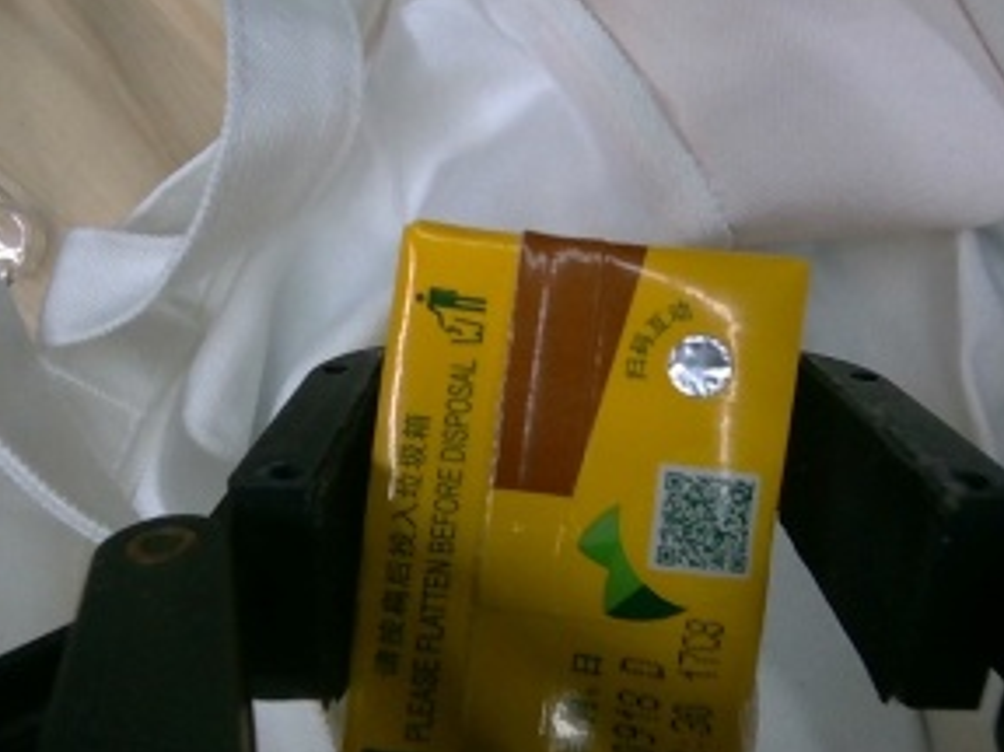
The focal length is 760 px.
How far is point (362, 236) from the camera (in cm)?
15.6
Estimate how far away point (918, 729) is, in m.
0.168
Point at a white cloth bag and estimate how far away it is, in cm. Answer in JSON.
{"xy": [729, 85], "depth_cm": 14.6}
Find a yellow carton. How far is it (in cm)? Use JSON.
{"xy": [592, 358], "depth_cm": 7.9}
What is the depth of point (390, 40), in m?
0.156
